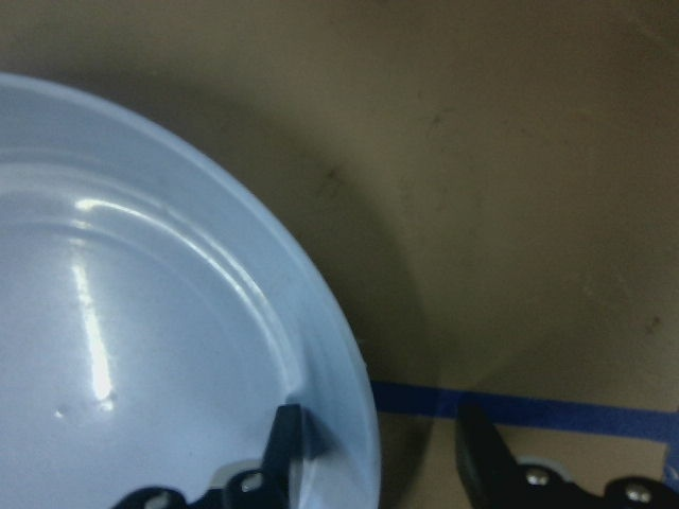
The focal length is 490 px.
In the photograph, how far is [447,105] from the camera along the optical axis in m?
0.131

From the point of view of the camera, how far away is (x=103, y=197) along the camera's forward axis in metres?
0.137

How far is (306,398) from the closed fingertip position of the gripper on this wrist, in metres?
0.031

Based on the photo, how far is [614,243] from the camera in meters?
0.136

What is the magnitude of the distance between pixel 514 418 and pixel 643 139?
0.285ft

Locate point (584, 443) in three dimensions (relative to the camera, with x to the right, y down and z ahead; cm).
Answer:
(7.4, 5.8, 15.0)

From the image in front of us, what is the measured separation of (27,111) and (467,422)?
0.146 m

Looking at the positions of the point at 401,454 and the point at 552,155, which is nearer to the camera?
the point at 552,155

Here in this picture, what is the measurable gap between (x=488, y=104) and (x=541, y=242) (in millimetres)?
41

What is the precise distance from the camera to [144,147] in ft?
0.424

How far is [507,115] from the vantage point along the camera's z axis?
0.428 ft

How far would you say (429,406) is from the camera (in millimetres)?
150

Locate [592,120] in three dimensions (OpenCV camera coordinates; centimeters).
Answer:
(6.6, -3.5, 12.9)

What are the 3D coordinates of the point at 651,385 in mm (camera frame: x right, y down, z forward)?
(91, 38, 144)

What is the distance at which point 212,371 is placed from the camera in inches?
5.73

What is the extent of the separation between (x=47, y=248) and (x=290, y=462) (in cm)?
9.1

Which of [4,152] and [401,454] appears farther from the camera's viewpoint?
[401,454]

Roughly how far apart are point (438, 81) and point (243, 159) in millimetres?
57

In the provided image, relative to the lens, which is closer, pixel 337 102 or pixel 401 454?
pixel 337 102

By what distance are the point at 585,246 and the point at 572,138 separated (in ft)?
0.098

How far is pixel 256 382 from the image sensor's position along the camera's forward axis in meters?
0.145

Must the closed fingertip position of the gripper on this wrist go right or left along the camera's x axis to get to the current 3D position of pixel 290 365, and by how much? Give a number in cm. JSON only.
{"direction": "left", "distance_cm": 2.7}

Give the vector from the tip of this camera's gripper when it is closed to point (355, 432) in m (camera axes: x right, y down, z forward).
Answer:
(-0.008, -0.007, -0.019)

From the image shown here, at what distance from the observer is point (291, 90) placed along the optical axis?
0.132 meters
